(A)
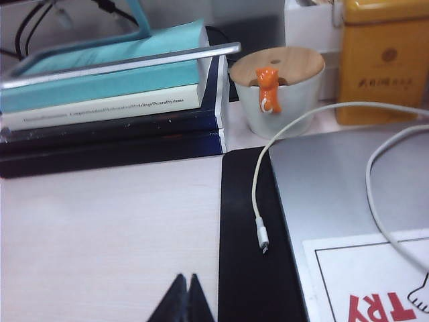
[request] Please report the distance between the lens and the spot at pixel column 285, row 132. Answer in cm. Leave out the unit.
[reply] 35.4
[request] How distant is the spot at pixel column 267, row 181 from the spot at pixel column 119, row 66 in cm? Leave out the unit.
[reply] 22.1
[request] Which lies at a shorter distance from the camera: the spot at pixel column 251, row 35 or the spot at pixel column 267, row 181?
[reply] spot at pixel column 267, row 181
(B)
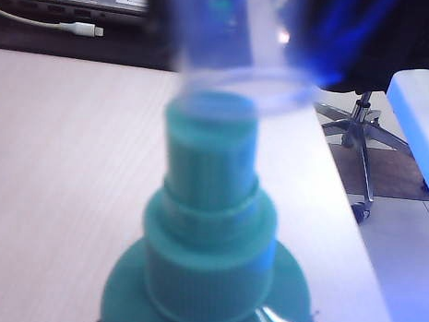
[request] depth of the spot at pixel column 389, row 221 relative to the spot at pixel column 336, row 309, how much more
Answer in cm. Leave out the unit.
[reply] 110.1
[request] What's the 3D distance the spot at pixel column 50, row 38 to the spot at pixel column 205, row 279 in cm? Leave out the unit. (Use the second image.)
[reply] 30.7
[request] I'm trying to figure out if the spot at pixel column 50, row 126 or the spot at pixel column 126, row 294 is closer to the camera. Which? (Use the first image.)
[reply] spot at pixel column 126, row 294
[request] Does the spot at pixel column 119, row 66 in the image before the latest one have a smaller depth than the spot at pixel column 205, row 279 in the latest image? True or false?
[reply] False
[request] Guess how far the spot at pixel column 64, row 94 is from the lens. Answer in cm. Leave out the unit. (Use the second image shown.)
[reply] 27.8
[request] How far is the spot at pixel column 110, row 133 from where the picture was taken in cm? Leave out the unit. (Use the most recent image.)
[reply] 24.9
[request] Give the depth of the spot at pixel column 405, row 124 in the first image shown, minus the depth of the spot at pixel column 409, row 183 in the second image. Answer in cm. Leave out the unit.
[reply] -110.7
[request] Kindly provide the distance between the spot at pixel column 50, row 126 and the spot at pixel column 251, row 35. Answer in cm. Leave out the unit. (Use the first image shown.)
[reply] 36.8
